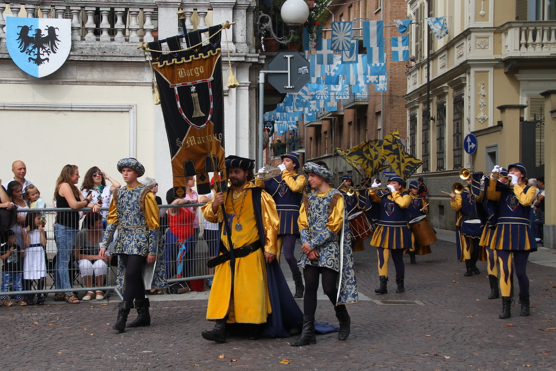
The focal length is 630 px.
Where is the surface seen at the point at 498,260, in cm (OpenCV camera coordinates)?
(272, 92, 776)

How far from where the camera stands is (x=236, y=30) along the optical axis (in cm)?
1261

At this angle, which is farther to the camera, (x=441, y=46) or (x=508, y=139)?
(x=441, y=46)

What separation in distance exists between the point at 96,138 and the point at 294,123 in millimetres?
19316

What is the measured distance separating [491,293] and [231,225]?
170 inches

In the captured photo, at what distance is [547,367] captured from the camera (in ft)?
17.9

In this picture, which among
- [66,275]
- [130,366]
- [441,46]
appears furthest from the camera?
[441,46]

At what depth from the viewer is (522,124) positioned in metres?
17.6

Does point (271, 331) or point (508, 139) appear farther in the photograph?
point (508, 139)

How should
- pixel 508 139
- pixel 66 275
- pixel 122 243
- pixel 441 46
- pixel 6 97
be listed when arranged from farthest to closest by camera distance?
pixel 441 46 > pixel 508 139 > pixel 6 97 > pixel 66 275 > pixel 122 243

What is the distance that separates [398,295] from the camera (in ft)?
29.9

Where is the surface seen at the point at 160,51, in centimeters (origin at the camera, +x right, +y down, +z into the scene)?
(-141, -160, 753)

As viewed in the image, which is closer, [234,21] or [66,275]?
[66,275]

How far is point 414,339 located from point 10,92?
365 inches

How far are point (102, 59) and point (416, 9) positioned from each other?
18.5m

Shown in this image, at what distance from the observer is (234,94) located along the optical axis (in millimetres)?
12570

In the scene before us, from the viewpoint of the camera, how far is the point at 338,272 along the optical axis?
6238 millimetres

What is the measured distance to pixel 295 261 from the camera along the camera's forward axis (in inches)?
352

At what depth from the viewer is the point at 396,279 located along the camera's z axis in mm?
9570

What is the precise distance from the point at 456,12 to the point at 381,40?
488 centimetres

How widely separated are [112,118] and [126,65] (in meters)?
1.07

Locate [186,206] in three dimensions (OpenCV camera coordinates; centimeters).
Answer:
(-132, 31, 911)

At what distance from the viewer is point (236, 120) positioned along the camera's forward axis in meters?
12.6
